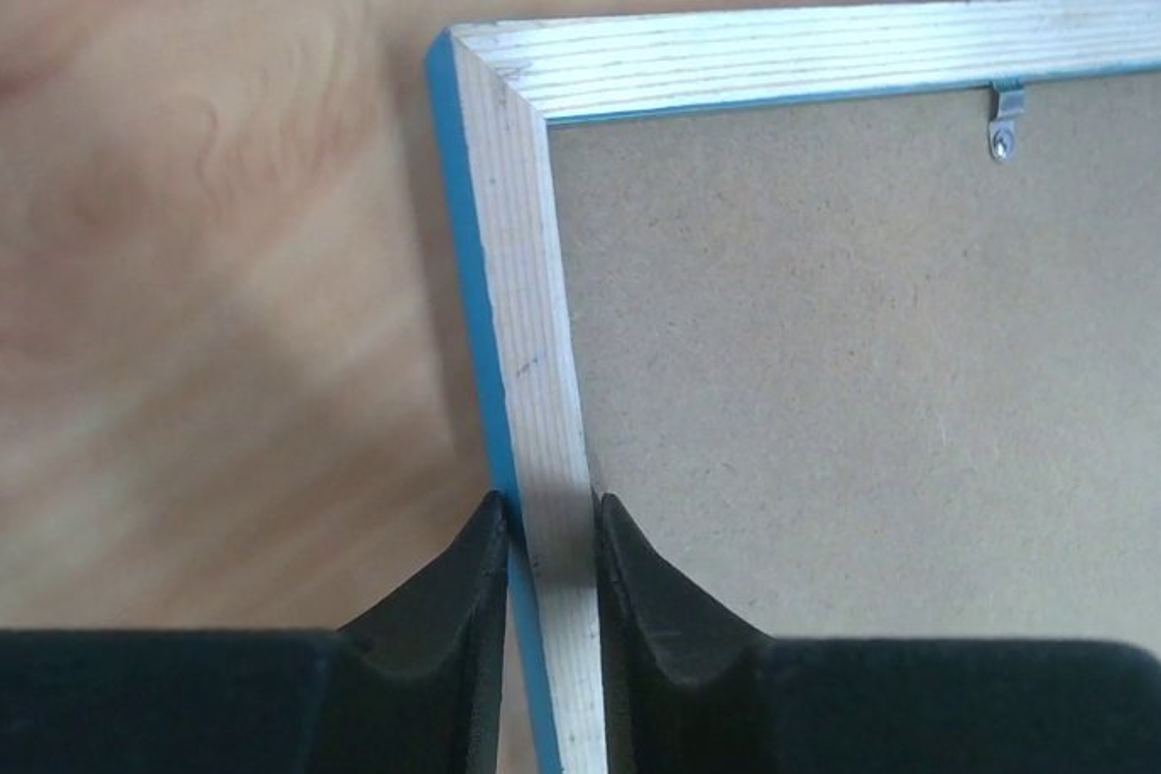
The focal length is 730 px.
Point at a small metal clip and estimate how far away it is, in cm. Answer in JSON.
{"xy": [1008, 88], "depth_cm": 16.6}
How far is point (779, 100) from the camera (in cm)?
14.9
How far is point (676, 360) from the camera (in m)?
0.156
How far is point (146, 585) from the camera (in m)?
0.131
